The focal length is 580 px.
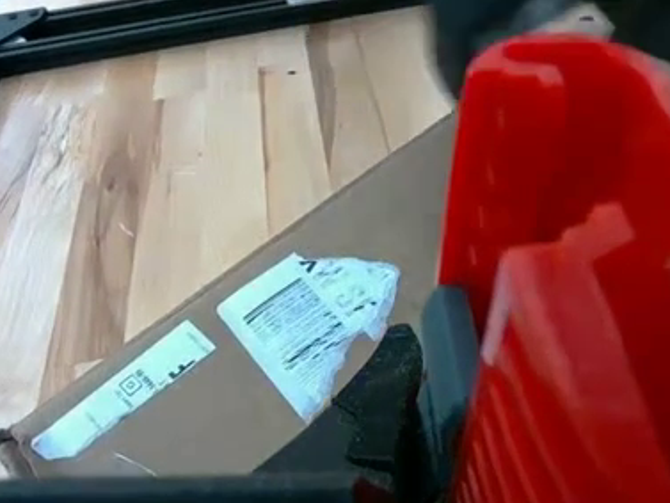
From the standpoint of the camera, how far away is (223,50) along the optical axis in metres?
0.554

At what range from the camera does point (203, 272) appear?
38.8 centimetres

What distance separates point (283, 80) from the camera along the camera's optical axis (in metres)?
0.511

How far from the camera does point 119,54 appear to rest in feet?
1.874

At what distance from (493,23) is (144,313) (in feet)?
0.938

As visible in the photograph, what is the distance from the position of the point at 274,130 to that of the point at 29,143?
8.18 inches

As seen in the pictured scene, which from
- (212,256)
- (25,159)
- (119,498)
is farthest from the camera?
(25,159)

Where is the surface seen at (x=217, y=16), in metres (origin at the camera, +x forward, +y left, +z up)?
(0.563, 0.110, 0.224)

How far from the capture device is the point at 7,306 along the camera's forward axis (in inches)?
15.58

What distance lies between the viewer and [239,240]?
40.2 cm

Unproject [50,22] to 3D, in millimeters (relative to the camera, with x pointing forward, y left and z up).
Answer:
(595, 276, 225)

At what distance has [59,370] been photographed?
35.8 centimetres

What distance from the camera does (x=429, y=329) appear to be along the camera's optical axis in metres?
0.086

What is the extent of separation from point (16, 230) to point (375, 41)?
333 mm

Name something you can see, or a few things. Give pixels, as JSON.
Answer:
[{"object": "red knife", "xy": [626, 304]}, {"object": "white label", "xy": [303, 310]}]

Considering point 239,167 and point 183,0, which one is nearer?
point 239,167

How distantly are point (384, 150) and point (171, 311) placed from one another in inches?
7.60

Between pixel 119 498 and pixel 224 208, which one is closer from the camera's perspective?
pixel 119 498
